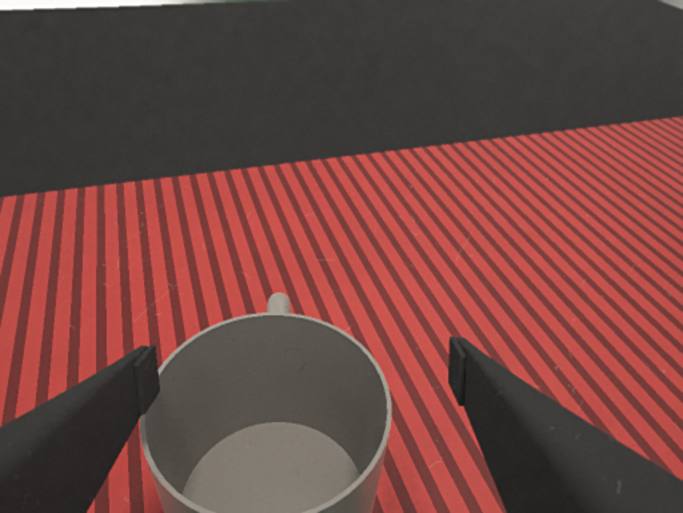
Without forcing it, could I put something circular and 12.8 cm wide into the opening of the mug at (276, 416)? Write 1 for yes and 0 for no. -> 0
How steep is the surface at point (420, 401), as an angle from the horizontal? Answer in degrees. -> 0°
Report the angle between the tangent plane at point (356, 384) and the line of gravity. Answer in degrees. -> 1°
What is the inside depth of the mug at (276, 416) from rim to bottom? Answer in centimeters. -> 6.9 cm
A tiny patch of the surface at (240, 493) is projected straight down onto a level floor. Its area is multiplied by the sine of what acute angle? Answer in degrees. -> 90°
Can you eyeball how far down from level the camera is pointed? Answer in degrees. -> 39°
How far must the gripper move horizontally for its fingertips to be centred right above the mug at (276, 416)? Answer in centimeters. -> 1.2 cm
